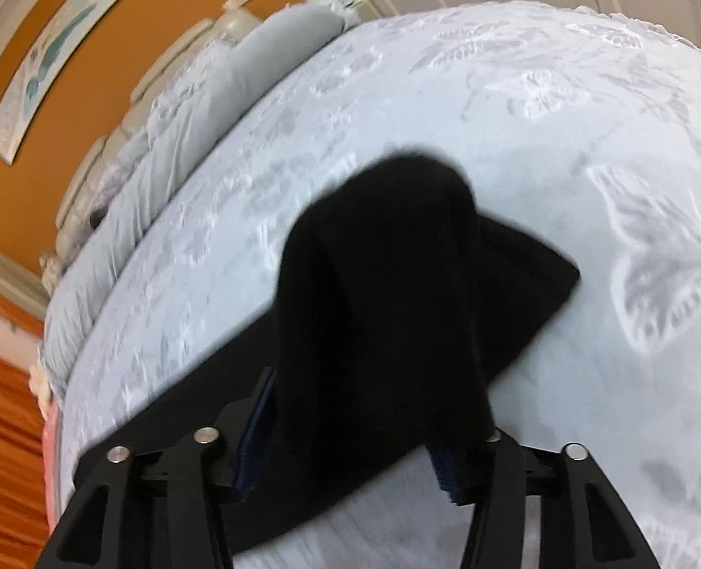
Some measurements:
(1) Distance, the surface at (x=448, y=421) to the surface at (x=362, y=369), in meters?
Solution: Somewhere around 0.049 meters.
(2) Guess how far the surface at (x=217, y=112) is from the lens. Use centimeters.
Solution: Maybe 62.7 centimeters.
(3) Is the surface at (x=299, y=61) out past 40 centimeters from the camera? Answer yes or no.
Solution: Yes.
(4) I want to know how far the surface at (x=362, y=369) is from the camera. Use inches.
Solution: About 4.9 inches.
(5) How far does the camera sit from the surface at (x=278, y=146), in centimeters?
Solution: Looks like 37.1 centimeters.
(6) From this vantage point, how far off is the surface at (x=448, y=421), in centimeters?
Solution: Maybe 8.1 centimeters.
